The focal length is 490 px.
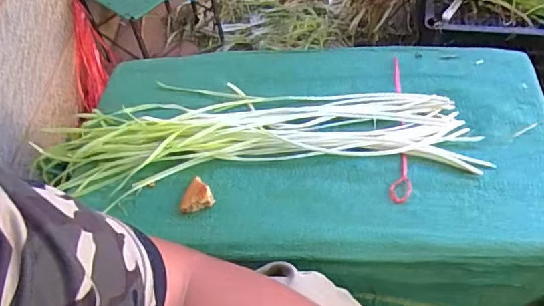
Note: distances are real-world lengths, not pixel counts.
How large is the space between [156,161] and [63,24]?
597 mm

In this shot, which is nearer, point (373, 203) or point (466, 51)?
point (373, 203)

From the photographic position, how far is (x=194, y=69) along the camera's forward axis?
0.811 meters

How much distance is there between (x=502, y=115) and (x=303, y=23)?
684mm

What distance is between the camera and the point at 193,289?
1.075 feet

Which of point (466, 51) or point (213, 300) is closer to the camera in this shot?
point (213, 300)

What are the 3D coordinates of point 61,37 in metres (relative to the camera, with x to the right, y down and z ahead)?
(-0.466, -0.255, 1.093)

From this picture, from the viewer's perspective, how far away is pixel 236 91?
0.748 m

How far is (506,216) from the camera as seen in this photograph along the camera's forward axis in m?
0.591

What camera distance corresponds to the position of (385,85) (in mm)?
744

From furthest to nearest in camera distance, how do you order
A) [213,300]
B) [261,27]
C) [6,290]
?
1. [261,27]
2. [213,300]
3. [6,290]

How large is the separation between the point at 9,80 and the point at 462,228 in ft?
2.688

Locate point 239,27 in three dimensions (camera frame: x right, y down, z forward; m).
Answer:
(-0.085, -0.329, 1.290)

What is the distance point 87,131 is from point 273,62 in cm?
30.1

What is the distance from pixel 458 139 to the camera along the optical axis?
0.659 metres

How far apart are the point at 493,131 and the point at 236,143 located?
345 mm

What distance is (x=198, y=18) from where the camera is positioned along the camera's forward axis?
1300 millimetres

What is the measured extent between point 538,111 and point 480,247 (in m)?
0.232

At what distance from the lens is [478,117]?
675 millimetres

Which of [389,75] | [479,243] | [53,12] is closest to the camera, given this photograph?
[479,243]

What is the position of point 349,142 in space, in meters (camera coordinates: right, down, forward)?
(0.104, -0.014, 0.659)

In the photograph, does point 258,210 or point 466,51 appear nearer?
point 258,210

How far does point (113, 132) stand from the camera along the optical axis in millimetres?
711
